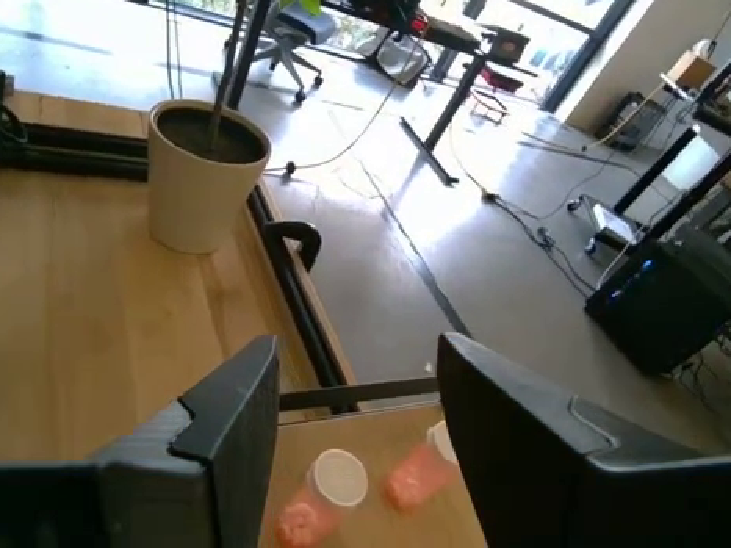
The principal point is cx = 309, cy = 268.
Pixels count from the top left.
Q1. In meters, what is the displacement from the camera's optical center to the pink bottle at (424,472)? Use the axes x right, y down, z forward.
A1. (0.058, 0.113, 0.278)

